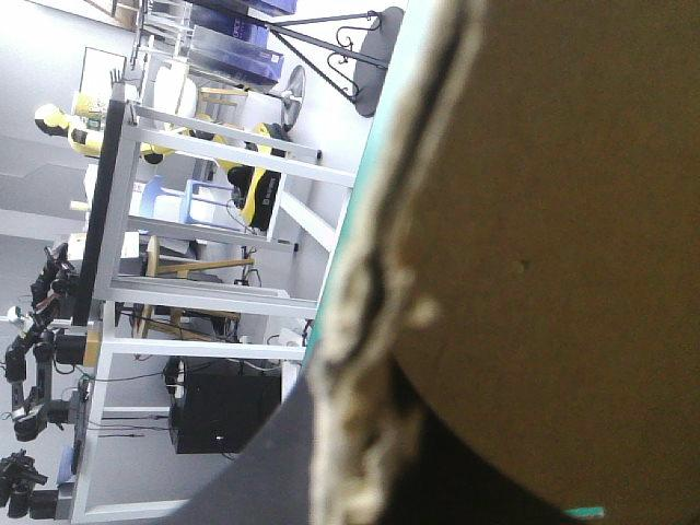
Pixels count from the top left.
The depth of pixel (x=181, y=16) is 2.24 meters.
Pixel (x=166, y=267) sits 3.26 meters from the camera.
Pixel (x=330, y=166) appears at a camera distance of 2.87 meters.
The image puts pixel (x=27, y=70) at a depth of 4.47 meters.
